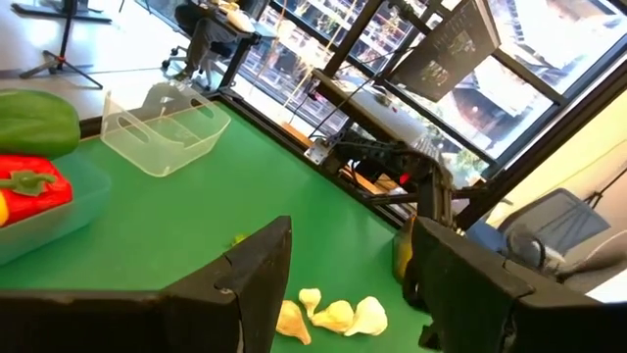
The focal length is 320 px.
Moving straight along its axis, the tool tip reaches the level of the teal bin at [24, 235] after 170 millimetres.
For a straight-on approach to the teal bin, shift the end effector 293 millimetres left and 99 millimetres down.
